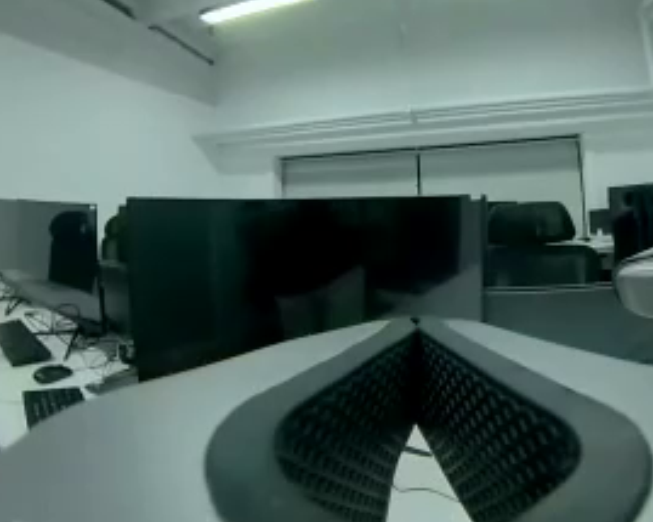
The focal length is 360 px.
The depth of the point at (149,297) is 0.61 m.
The distance from the camera to the point at (370,156) is 3.99 m.
In camera coordinates, the point at (282,86) has a depth of 3.96 m.
Measured from the camera, the point at (353,134) is 3.53 m away.
